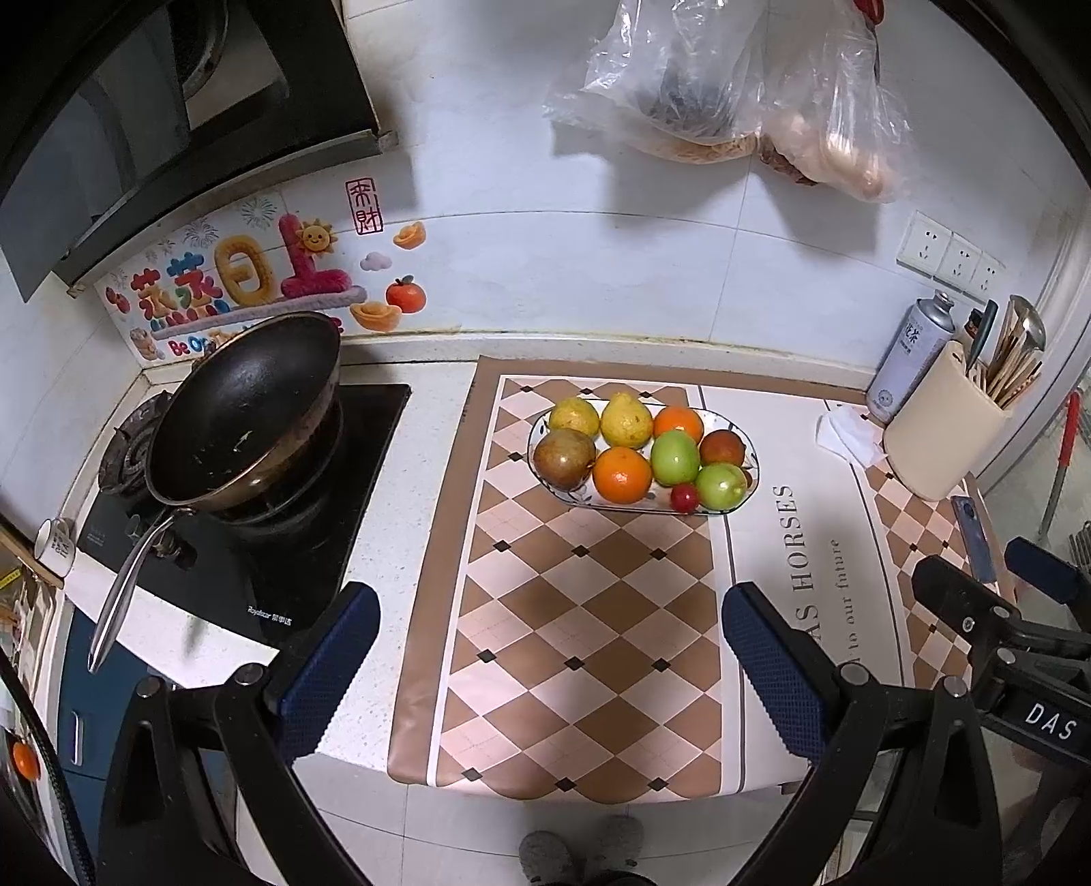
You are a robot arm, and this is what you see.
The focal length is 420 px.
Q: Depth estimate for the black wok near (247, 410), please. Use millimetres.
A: 479 mm or so.
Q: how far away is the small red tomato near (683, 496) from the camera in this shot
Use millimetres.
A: I'd estimate 405 mm.
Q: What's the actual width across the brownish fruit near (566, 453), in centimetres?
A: Just about 6.0 cm.
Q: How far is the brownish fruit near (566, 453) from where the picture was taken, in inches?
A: Maybe 16.3 in.
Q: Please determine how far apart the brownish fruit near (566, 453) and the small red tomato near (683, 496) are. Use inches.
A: Straight line: 5.0 in.
